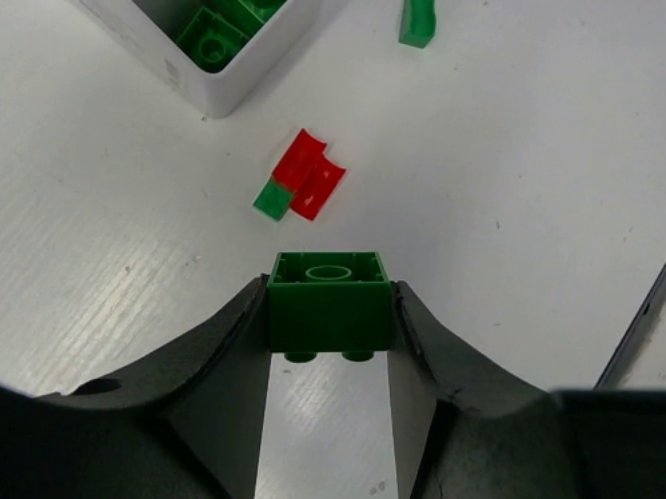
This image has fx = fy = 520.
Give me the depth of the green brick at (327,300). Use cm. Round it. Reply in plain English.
Measured from the camera, the green brick at (327,300) is 13 cm away.
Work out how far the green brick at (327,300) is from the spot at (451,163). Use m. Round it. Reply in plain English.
Measured point to point, the green brick at (327,300) and the spot at (451,163) are 0.20 m apart.
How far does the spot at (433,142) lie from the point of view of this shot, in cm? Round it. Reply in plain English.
The distance between the lens and the spot at (433,142) is 30 cm.
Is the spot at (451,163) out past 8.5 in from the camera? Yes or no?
yes
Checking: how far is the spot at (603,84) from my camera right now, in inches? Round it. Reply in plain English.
The estimated depth of the spot at (603,84) from the camera is 13 in.
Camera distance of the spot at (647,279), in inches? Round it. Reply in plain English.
The depth of the spot at (647,279) is 13 in.
